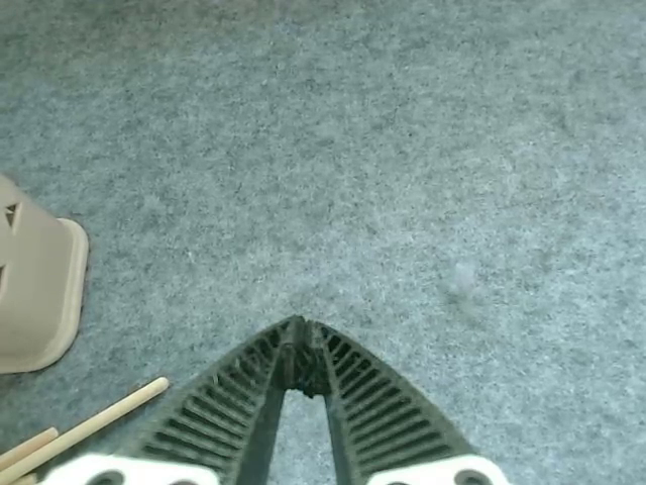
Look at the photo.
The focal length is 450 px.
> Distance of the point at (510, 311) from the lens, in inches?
7.5
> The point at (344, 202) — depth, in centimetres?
21.9
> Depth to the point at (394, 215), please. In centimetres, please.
21.4
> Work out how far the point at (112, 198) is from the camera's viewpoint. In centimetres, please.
23.0
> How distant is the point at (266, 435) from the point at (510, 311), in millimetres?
131
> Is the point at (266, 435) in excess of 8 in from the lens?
No.
